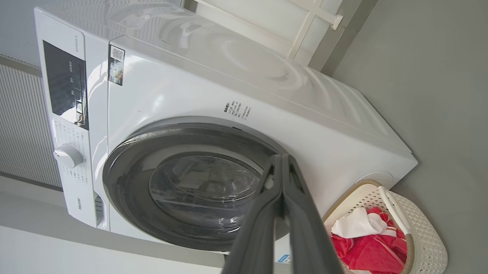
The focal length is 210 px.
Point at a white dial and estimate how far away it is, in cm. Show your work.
Pixel: (69, 157)
Endpoints: (60, 145), (75, 166)
Apparent size = √((75 − 60)² + (166 − 145)²) = 26 px
True size ≈ 5.3 cm
Distance from the camera = focal length × true size ÷ apparent size = 210 × 5.3 ÷ 26 = 42.8 cm
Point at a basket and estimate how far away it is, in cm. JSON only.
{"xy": [367, 195], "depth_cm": 52.9}
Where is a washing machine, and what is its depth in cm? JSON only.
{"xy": [178, 102], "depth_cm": 40.3}
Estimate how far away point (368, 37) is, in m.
1.039
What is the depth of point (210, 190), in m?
0.573
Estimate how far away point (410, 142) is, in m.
0.620
